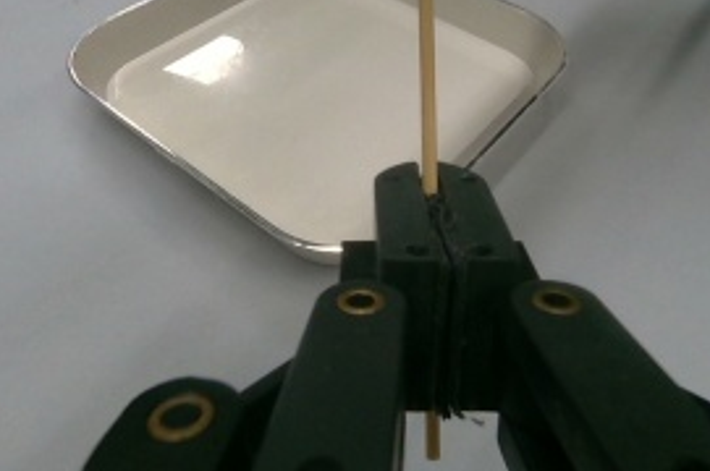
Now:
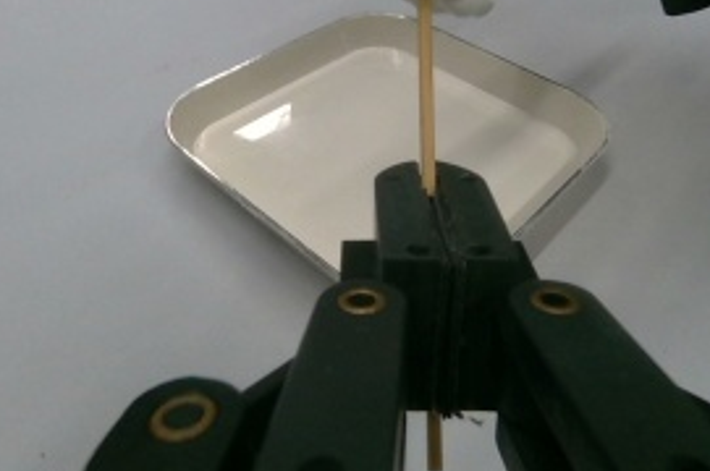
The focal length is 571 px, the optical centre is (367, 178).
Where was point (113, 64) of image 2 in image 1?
[14, 1]
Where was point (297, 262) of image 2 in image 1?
[230, 217]
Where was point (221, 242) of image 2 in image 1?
[142, 197]
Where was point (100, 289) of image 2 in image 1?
[4, 259]
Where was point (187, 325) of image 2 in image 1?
[105, 294]
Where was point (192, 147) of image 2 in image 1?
[104, 92]
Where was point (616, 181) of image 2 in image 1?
[575, 107]
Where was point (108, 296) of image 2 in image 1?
[14, 267]
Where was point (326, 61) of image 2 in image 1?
out of view
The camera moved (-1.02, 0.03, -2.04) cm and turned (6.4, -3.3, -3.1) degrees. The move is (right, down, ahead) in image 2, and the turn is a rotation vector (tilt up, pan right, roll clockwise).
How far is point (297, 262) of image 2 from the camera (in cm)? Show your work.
In image 1: (230, 217)
Lens distortion: small
With the camera's turn undone = (230, 217) rotated by (-6.4, 3.3, 3.1) degrees = (259, 274)
Disparity in x = 259 − 297 = -38 px
Pixels from centre = 259 − 367 = -108 px
Depth = (focal length × move right − pixels from centre × move ahead) / disparity = (571 × (-1.02) − (-108) × (-2.04)) / (-38) = (-582.42 − 220.32) / (-38) = -802.74 / (-38) = 21.1 cm
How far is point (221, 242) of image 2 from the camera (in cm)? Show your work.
In image 1: (142, 197)
Lens distortion: small
With the camera's turn undone = (142, 197) rotated by (-6.4, 3.3, 3.1) degrees = (175, 249)
Disparity in x = 175 − 221 = -46 px
Pixels from centre = 175 − 367 = -192 px
Depth = (focal length × move right − pixels from centre × move ahead) / disparity = (571 × (-1.02) − (-192) × (-2.04)) / (-46) = (-582.42 − 391.68) / (-46) = -974.1 / (-46) = 21.2 cm
